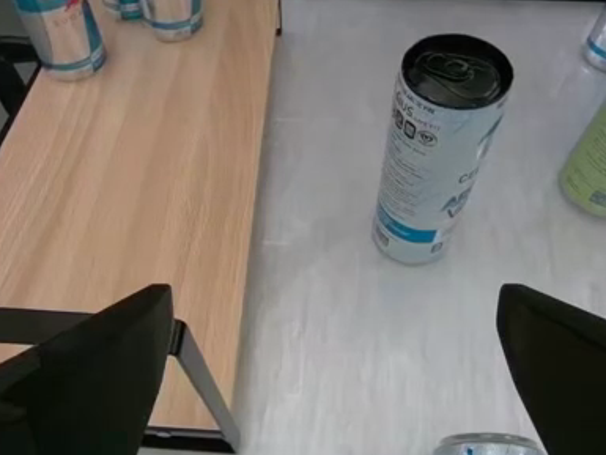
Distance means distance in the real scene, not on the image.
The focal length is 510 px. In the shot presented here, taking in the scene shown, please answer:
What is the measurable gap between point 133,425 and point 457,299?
0.300m

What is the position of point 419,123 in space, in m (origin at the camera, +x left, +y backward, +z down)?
(-0.058, -0.257, -0.052)

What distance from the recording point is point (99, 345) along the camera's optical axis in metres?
0.075

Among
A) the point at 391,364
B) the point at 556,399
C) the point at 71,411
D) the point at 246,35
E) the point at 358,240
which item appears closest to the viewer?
the point at 71,411

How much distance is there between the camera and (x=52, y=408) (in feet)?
0.206

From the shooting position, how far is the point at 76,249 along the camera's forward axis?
0.315 metres

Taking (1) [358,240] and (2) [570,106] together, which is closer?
(1) [358,240]

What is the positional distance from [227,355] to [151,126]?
18.9cm

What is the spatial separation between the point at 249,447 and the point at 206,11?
1.222 ft

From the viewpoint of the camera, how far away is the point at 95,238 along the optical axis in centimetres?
32.0

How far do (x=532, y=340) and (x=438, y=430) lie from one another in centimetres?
23.8

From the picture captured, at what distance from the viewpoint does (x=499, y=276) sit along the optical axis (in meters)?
0.365

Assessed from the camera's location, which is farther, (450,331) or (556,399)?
(450,331)

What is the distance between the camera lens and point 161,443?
0.961 ft

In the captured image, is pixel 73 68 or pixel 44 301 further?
pixel 73 68

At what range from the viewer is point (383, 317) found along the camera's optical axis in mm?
346

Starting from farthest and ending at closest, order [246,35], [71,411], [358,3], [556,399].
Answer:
1. [358,3]
2. [246,35]
3. [556,399]
4. [71,411]

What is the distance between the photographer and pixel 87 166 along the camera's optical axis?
1.160 feet

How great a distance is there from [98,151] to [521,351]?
33.5 cm

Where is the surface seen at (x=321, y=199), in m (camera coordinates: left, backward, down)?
(-0.014, -0.401, -0.022)

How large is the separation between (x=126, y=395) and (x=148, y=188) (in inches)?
10.89

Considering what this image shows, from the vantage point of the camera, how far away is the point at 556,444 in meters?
0.089

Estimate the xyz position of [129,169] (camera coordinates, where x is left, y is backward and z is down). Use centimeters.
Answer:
(12.2, -35.3, -4.1)
